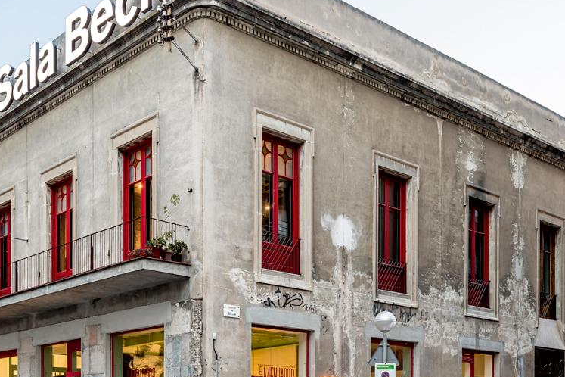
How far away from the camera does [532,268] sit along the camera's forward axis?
110 ft

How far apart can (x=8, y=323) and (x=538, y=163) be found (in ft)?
65.1

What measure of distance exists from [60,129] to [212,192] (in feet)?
24.5

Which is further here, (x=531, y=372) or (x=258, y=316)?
(x=531, y=372)

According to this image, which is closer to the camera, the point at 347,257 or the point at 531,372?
the point at 347,257

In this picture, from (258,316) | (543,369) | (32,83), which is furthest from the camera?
(543,369)

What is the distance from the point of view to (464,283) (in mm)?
29905

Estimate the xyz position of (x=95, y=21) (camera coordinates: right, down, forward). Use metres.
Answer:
(-5.19, -4.64, 25.18)

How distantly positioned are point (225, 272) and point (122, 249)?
3432mm

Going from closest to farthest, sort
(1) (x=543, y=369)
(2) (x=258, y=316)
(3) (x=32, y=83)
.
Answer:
(2) (x=258, y=316) → (3) (x=32, y=83) → (1) (x=543, y=369)

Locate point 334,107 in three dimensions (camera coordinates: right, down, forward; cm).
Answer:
(144, -224, 2570)

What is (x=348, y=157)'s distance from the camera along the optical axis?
85.0 ft

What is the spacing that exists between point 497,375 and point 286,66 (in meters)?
13.7

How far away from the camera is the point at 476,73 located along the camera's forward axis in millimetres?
32165

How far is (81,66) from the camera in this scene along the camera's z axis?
2566 centimetres

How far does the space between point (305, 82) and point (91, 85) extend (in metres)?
6.15

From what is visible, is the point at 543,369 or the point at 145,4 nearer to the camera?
the point at 145,4

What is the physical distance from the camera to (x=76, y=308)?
84.0 feet

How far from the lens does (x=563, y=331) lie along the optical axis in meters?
34.7

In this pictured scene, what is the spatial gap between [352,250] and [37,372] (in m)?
10.2

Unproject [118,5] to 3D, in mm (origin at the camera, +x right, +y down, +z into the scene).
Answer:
(-4374, -4875, 24199)

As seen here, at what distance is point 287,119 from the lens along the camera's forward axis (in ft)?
78.9

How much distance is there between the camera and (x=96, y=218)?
2512 cm
